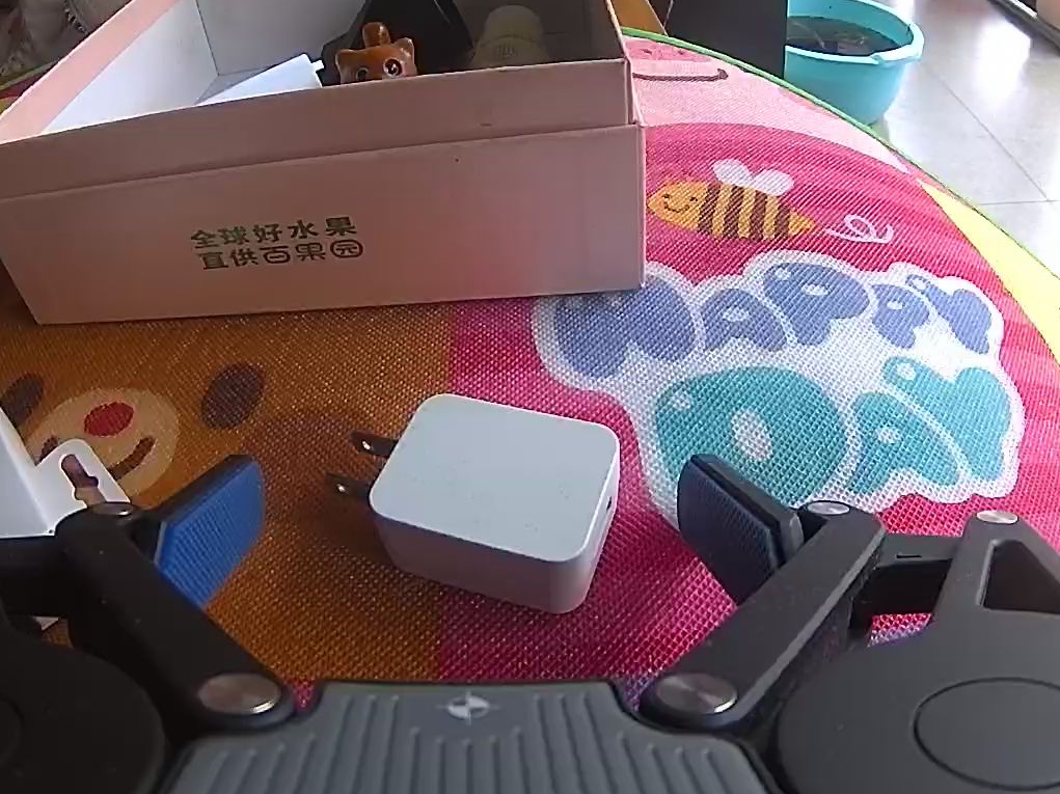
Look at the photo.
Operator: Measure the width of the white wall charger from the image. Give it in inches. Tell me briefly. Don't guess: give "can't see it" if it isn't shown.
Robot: Just about 1.8 in.
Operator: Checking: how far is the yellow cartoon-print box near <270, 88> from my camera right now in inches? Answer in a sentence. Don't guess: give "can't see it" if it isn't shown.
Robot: can't see it
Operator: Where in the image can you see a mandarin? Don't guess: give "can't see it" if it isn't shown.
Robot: can't see it
